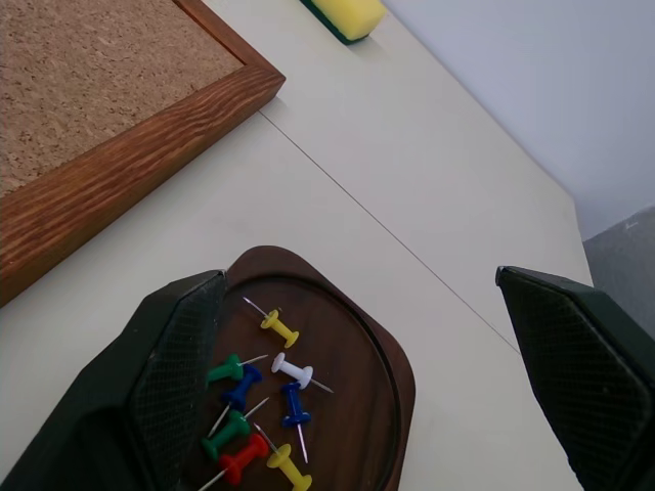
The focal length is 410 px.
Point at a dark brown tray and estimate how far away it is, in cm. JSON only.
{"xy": [349, 368], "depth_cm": 17.4}
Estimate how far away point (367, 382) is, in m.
0.175
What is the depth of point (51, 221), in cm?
11.8
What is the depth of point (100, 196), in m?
0.130
